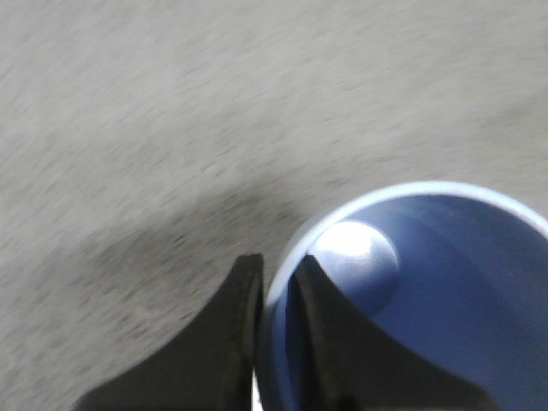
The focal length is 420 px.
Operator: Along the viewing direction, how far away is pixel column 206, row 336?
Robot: 0.078 m
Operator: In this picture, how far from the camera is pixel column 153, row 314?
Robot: 0.236 m
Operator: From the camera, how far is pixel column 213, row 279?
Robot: 0.248 m
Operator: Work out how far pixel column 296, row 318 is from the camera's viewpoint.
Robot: 0.105 m
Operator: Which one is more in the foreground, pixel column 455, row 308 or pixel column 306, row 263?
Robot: pixel column 306, row 263
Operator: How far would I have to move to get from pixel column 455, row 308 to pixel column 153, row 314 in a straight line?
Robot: 0.159 m
